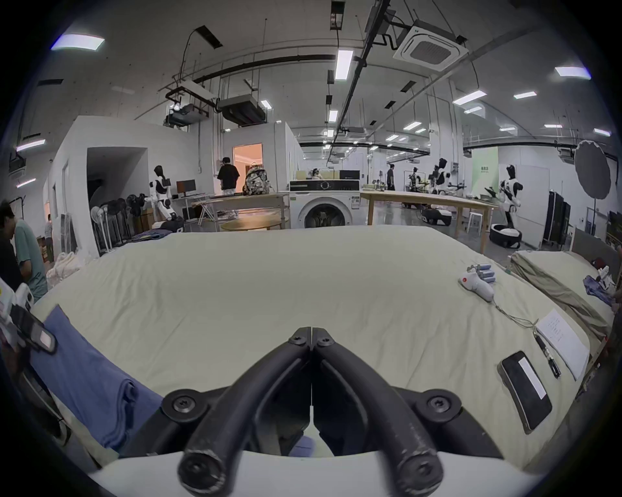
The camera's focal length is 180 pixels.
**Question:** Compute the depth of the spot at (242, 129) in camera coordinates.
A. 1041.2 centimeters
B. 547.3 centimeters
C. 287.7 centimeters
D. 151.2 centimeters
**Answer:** B

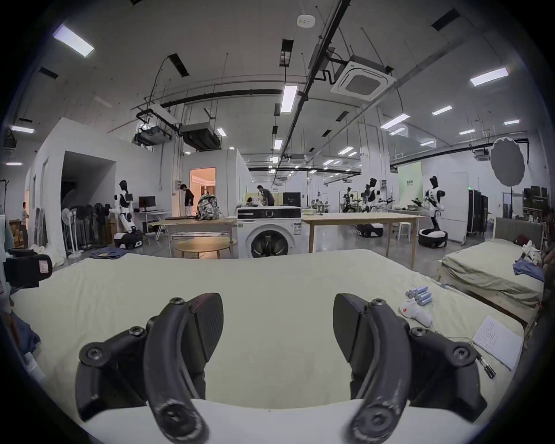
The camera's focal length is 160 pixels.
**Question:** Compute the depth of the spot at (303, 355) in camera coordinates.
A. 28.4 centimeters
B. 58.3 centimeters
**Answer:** A

